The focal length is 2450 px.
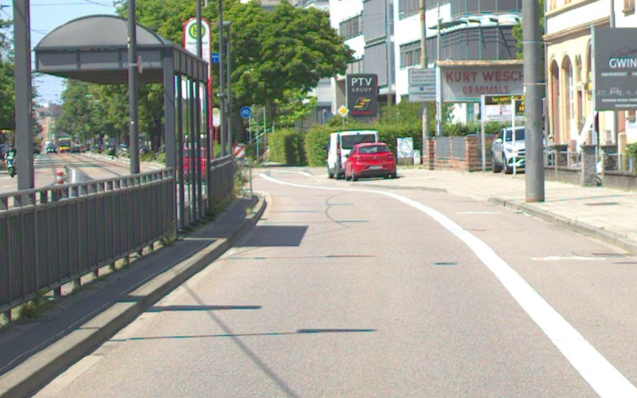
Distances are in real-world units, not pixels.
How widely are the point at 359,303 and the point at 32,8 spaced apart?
4.06 metres

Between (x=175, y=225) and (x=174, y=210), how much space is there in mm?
214

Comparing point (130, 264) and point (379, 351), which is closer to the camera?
point (379, 351)

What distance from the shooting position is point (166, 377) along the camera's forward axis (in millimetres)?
15175

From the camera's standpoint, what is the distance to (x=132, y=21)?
32.8 metres

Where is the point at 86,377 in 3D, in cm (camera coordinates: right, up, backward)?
(-144, -110, -1537)

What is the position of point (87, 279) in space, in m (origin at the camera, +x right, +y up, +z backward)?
(-2.02, -0.70, -21.62)

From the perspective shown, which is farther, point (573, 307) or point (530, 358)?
point (573, 307)

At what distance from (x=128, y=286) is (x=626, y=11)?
57405 millimetres

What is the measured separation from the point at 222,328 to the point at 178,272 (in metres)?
6.09

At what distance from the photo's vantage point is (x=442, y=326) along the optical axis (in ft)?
63.1

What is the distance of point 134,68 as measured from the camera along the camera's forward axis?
32773 millimetres

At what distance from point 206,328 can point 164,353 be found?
2083 millimetres

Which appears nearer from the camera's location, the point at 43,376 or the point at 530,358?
the point at 43,376

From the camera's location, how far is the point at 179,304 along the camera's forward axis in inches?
855

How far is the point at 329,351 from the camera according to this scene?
17.1 m

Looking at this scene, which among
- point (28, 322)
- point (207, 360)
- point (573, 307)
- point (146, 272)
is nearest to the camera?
point (207, 360)

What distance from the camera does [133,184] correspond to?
84.7ft

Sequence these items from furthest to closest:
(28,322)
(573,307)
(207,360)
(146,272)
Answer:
(146,272), (573,307), (28,322), (207,360)

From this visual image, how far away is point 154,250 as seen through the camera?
2754 cm

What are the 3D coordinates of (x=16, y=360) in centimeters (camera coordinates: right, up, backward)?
(-188, -100, -1540)

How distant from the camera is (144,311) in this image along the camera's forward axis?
19.7 metres

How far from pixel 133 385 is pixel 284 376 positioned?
1.06m
